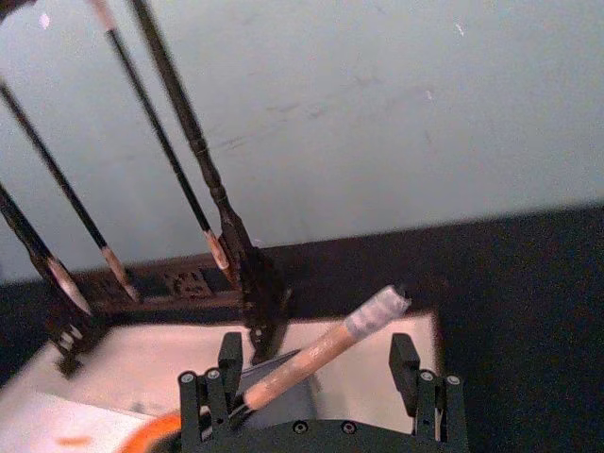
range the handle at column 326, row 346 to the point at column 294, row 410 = 73 millimetres.
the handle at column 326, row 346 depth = 194 millimetres.
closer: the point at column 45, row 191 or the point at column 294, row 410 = The point at column 294, row 410.
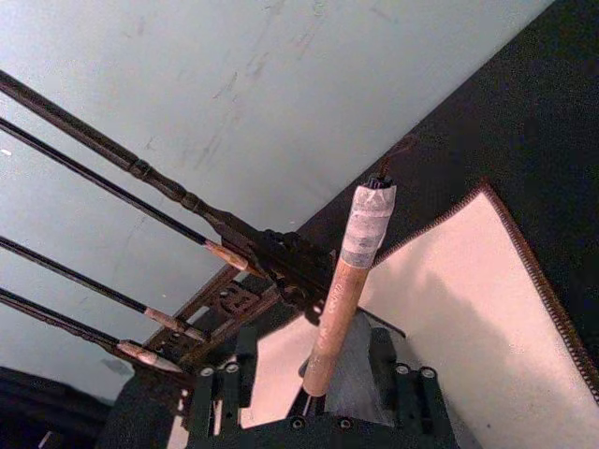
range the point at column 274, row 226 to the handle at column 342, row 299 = 362 millimetres.
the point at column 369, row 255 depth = 141 millimetres.
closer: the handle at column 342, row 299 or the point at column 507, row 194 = The handle at column 342, row 299.
